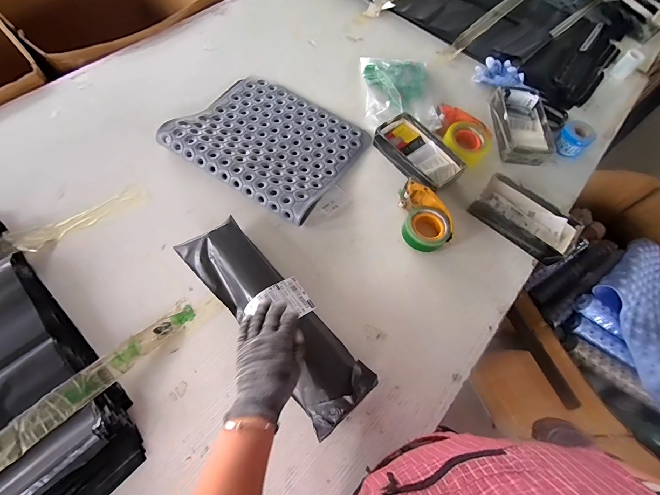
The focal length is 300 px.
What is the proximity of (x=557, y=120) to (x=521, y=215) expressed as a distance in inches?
15.39

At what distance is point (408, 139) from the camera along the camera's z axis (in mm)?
780

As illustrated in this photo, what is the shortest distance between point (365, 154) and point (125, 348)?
2.150ft

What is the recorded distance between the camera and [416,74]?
0.876 m

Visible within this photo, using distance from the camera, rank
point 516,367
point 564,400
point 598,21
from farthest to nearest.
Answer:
point 598,21 → point 516,367 → point 564,400

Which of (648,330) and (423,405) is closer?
(423,405)

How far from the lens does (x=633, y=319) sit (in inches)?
34.90

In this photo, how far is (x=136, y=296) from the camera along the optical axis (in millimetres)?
576

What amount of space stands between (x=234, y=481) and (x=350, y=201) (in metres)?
0.547

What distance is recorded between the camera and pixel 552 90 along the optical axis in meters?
0.931

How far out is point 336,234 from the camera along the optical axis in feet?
2.209

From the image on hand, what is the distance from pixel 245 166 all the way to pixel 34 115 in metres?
0.586

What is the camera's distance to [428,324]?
60.4cm

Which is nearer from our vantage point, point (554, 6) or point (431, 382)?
point (431, 382)

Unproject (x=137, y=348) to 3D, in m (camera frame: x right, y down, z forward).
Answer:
(-0.336, 0.176, 0.528)

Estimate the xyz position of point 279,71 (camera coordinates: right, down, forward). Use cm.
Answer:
(-16.7, -57.5, 99.3)

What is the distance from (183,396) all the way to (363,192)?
546mm

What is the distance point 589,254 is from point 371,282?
1049 mm

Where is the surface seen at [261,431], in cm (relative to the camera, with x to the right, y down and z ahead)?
(-8.3, 22.1, 36.4)

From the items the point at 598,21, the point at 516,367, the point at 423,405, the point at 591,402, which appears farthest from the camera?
the point at 598,21

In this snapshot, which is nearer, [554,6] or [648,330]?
[648,330]

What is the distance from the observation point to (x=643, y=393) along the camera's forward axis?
2.765 ft

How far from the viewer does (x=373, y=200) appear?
0.719m
